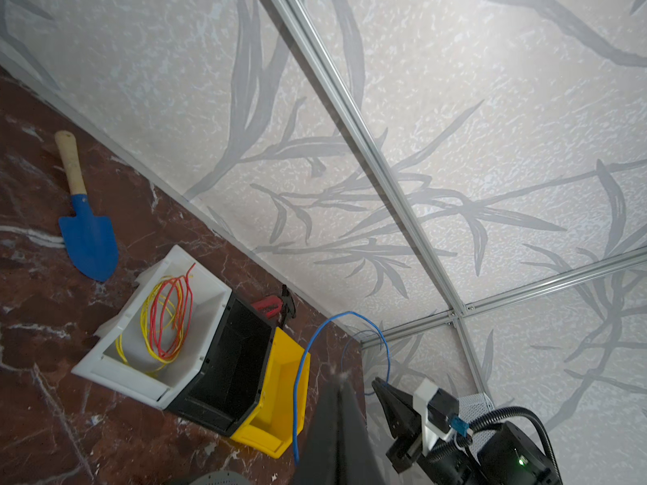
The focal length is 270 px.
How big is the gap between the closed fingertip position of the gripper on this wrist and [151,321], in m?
0.36

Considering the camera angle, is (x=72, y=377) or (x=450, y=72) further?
(x=450, y=72)

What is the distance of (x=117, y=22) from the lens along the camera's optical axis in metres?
0.41

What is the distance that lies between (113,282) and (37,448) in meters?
0.19

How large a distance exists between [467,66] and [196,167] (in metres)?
0.53

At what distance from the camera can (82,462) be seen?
1.086 ft

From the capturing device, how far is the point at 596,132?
502 millimetres

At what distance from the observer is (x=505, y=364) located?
31.09 inches

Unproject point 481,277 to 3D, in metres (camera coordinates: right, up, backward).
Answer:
(0.494, -0.101, -0.822)

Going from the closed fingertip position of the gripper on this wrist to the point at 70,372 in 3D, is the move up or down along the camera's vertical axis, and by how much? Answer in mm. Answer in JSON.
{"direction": "down", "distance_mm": 98}

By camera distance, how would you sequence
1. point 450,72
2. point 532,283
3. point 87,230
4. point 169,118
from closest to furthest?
1. point 87,230
2. point 450,72
3. point 169,118
4. point 532,283

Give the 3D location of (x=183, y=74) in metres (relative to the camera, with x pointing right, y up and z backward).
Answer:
(-0.226, 0.256, -0.455)

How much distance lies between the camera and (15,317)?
33.1 centimetres

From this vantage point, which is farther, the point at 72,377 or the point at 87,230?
the point at 87,230

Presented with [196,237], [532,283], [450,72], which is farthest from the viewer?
[532,283]

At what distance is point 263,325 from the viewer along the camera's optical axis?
54.9cm

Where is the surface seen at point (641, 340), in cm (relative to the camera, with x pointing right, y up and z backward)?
(81.0, -23.2, -64.7)

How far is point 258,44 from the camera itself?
0.42 m

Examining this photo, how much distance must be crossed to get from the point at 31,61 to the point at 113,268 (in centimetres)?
32.7

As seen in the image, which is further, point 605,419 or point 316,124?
point 605,419

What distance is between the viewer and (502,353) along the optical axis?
2.655 ft

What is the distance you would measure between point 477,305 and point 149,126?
101.4 cm

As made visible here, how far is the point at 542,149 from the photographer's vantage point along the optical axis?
530mm

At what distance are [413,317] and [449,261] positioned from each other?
0.30 m

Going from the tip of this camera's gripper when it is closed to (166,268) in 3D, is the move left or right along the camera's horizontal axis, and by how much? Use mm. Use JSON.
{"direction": "left", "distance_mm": 236}

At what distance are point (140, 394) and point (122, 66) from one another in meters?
0.46

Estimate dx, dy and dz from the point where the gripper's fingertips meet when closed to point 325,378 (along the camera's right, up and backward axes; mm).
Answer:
(4, -310, -677)
